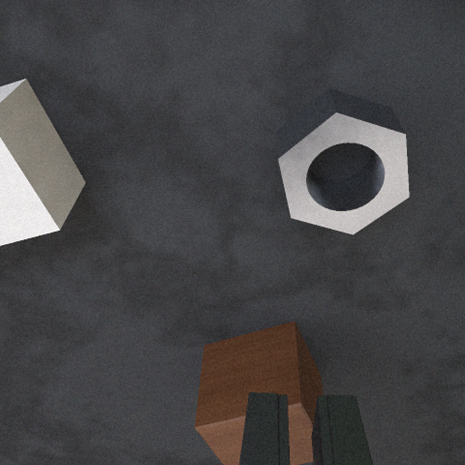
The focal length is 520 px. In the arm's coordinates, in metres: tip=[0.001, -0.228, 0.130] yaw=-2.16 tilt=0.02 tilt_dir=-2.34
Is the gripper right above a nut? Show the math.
Nut: pixel (356, 190)
Going straight down, the gripper lands at: (286, 227)
Error right in the picture ~ 0.019 m
Error up in the picture ~ 0.020 m
Picture right, in the arm's axes = (cos(yaw), sin(yaw)) = (cos(-2.16), sin(-2.16)) = (-0.556, -0.831)
Picture up, in the arm's axes = (-sin(yaw), cos(yaw)) = (0.831, -0.556)
Move = error right * picture right + error up * picture up = 0.019 * (-0.556, -0.831) + 0.020 * (0.831, -0.556) = (0.006, -0.027) m
Target = tip + move = (0.001, -0.228) + (0.006, -0.027) = (0.007, -0.255) m
Distance to move = sqrt(0.006**2 + (-0.027)**2) = 0.028 m
Lined up (within 0.02 m)? 0.028 >= 0.02, so no
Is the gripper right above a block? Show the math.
Block: pixel (257, 371)
Going straight down, the gripper lands at: (286, 227)
Error right in the picture ~ -0.008 m
Error up in the picture ~ -0.046 m
Picture right, in the arm's axes = (cos(yaw), sin(yaw)) = (cos(-2.16), sin(-2.16)) = (-0.556, -0.831)
Picture up, in the arm's axes = (-sin(yaw), cos(yaw)) = (0.831, -0.556)
Move = error right * picture right + error up * picture up = -0.008 * (-0.556, -0.831) + (-0.046) * (0.831, -0.556) = (-0.034, 0.032) m
Target = tip + move = (0.001, -0.228) + (-0.034, 0.032) = (-0.033, -0.196) m
Distance to move = sqrt((-0.034)**2 + 0.032**2) = 0.047 m
Lined up (within 0.02 m)? 0.047 >= 0.02, so no
